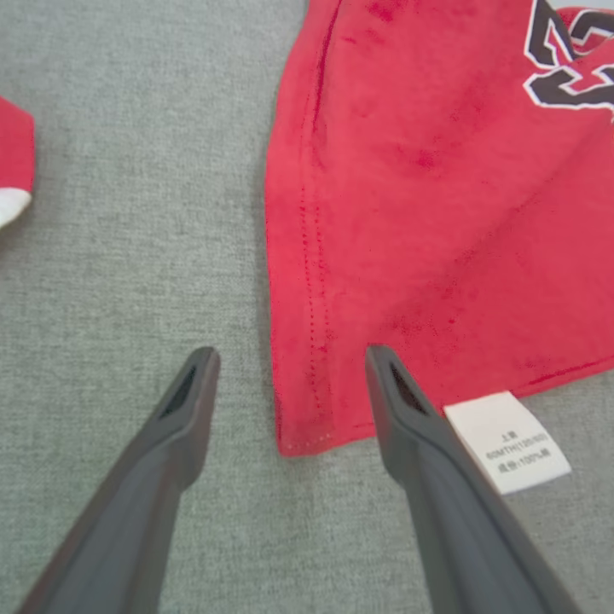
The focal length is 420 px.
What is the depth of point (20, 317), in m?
0.114
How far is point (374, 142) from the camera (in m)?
0.156
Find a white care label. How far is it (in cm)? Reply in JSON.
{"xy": [506, 441], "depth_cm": 12.4}
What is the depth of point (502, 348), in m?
0.149
